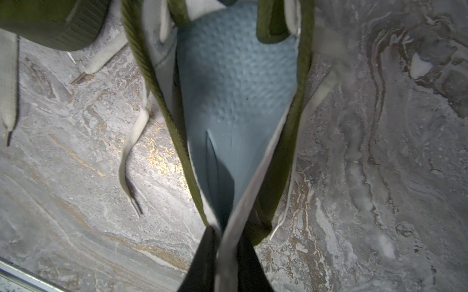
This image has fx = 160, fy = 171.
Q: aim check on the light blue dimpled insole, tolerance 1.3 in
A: Nope
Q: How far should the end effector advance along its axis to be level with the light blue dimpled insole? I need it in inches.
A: About 2.5 in
